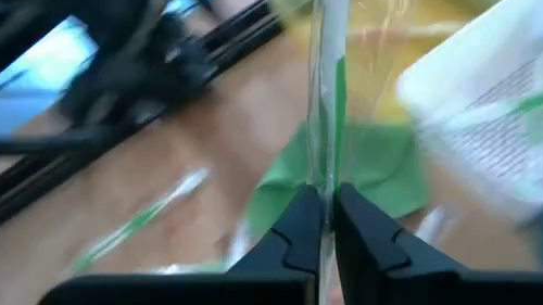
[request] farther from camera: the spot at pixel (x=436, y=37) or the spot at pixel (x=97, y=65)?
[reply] the spot at pixel (x=436, y=37)
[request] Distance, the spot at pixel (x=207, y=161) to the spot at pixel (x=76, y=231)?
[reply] 184 millimetres
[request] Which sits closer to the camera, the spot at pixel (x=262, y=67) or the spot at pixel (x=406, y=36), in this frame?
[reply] the spot at pixel (x=406, y=36)
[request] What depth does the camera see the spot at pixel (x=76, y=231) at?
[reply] 448 millimetres
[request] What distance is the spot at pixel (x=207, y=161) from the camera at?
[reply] 429 millimetres
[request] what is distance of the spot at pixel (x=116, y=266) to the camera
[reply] 400 millimetres
